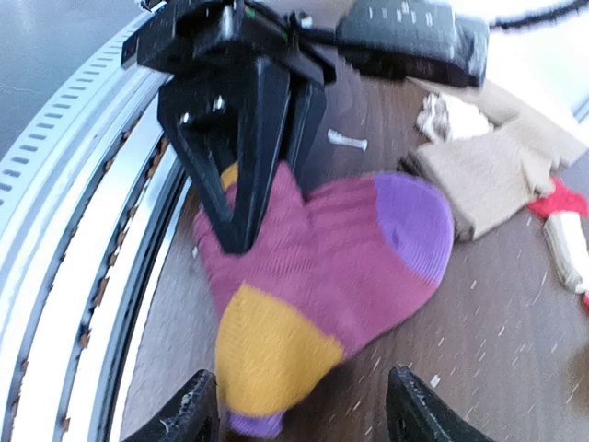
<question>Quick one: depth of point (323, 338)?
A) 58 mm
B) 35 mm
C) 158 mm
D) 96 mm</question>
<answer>D)</answer>
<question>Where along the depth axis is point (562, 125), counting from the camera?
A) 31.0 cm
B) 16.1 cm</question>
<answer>A)</answer>
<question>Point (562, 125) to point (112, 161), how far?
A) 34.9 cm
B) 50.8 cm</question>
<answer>B)</answer>
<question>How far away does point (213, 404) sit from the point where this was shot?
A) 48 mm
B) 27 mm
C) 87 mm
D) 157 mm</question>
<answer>C)</answer>
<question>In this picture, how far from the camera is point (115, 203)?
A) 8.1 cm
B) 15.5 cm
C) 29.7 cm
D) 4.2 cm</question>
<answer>B)</answer>
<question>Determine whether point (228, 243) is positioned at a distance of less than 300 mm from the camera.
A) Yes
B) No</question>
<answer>A)</answer>
